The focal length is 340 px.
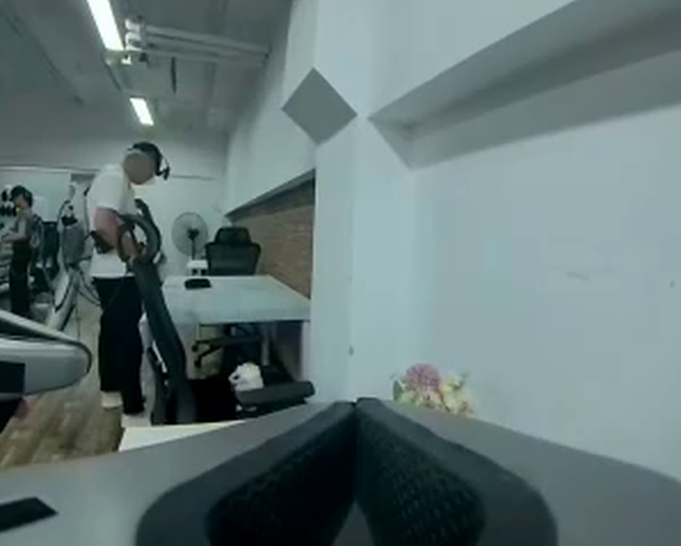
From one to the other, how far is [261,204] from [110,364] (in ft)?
6.063

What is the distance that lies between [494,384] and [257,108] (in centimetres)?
308.2

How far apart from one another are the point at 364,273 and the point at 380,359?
0.282 meters

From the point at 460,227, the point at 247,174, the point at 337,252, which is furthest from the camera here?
the point at 247,174

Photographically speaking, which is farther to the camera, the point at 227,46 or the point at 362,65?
the point at 227,46

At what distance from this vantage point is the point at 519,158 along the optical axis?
66.5 centimetres

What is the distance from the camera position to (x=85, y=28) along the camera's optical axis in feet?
8.786

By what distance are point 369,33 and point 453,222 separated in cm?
67.7

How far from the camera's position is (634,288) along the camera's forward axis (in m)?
0.461

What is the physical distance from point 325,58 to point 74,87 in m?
5.280

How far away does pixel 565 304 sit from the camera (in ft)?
1.920

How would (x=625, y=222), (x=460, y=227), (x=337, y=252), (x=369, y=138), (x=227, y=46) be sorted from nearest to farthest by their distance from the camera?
(x=625, y=222), (x=460, y=227), (x=369, y=138), (x=337, y=252), (x=227, y=46)

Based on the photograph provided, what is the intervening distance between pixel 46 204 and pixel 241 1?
12.936 feet

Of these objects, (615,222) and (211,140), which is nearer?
(615,222)

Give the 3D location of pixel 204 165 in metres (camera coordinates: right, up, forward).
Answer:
(-2.059, 1.572, 4.862)

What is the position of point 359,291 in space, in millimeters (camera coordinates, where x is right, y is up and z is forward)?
(58, -55, 1032)

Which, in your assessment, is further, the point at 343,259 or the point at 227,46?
the point at 227,46

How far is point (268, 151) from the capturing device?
98.08 inches

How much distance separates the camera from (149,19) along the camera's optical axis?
251.2 cm

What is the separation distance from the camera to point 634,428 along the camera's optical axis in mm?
453

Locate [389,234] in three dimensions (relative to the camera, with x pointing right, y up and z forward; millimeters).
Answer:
(150, 118, 1042)

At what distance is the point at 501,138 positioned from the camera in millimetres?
704

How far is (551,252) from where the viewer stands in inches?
24.05
